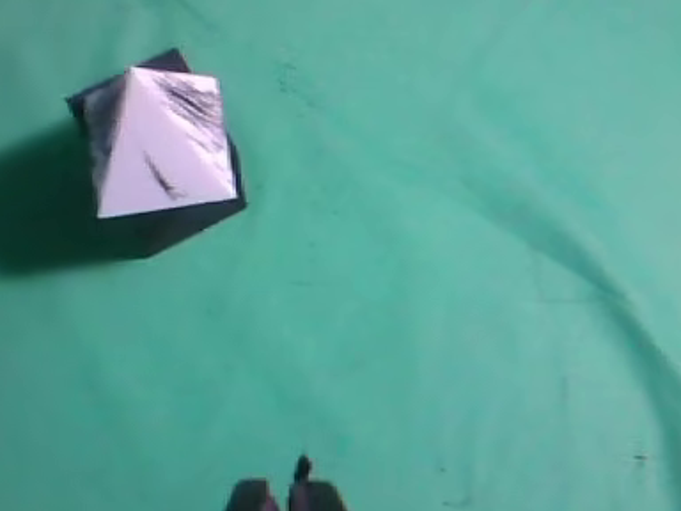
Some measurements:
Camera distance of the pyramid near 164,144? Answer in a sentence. Relative to the camera, the pyramid near 164,144 sits at a depth of 361 mm.
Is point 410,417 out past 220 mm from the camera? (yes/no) yes
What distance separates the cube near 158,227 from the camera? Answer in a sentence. The camera sees the cube near 158,227 at a depth of 412 mm.
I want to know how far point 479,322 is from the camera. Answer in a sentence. The range from the camera to point 479,322 is 443 mm.
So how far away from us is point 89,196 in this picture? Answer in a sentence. In camera coordinates, point 89,196 has a depth of 447 mm.
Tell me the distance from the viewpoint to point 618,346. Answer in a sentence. The estimated depth of point 618,346 from the camera is 440 mm.
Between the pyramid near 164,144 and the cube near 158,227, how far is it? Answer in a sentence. Between the cube near 158,227 and the pyramid near 164,144, the distance is 62 mm.
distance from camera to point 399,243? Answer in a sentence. The picture puts point 399,243 at a depth of 458 mm.
